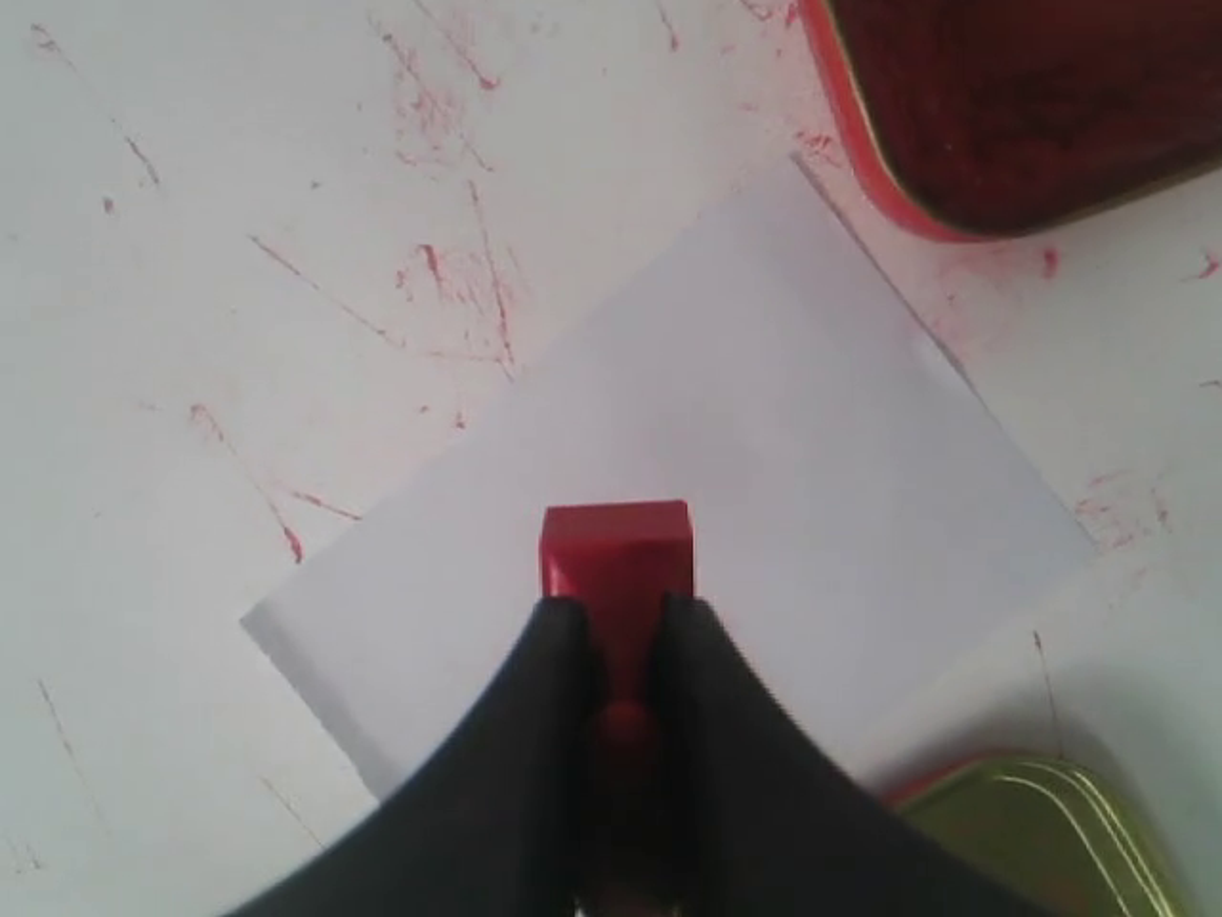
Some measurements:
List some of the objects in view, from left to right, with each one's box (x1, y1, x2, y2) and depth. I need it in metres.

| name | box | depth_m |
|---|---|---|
| white paper sheet | [246, 162, 1092, 797] | 0.204 |
| red tray | [804, 0, 1222, 239] | 0.184 |
| green container | [895, 757, 1188, 917] | 0.205 |

